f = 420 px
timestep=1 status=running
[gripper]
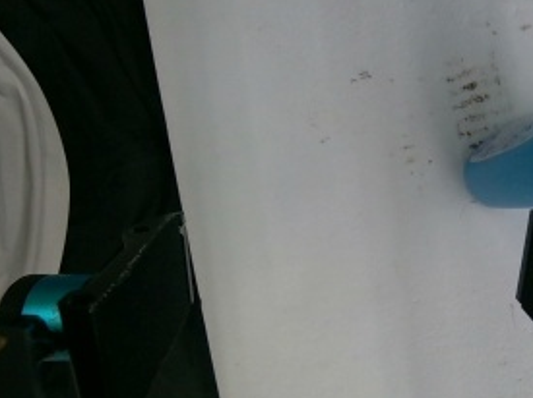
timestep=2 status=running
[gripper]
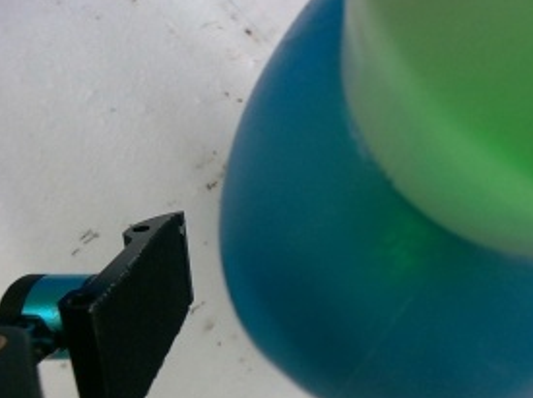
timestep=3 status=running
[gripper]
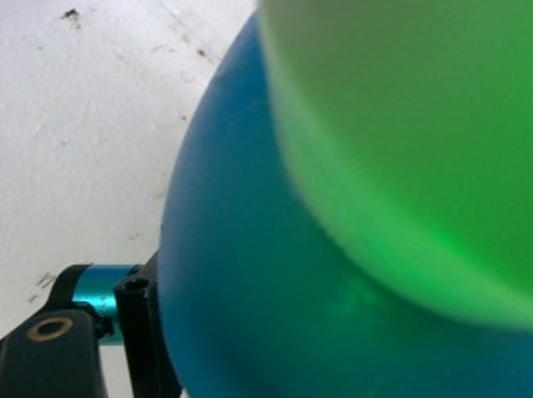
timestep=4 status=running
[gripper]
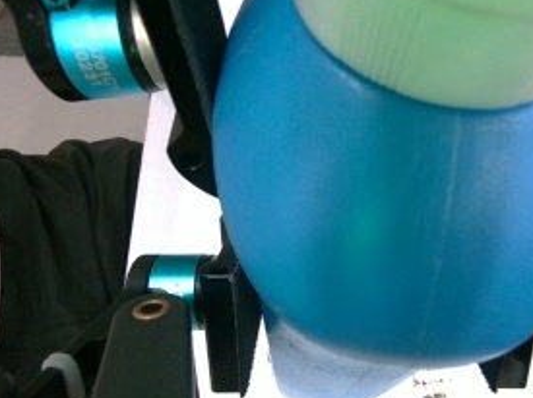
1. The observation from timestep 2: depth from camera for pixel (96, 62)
0.241 m
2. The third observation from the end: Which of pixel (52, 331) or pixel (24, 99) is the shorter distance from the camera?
pixel (52, 331)
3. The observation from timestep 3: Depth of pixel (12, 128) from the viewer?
0.227 m
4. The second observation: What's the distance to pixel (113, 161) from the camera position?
0.226 m
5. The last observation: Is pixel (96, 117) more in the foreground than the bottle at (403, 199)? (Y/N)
N
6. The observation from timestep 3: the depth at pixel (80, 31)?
0.240 m
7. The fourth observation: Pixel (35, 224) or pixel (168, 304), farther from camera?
pixel (35, 224)
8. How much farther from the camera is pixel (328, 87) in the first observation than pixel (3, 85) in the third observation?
0.096 m
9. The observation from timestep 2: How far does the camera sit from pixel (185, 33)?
0.241 m
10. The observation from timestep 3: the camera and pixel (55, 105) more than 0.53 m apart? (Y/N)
N
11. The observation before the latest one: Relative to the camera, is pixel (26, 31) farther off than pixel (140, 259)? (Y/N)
Y
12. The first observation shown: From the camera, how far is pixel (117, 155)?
0.369 m
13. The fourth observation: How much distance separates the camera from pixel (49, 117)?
1.316 m
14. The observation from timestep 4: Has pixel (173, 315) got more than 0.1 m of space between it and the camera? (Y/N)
N
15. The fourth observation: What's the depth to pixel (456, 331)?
0.046 m
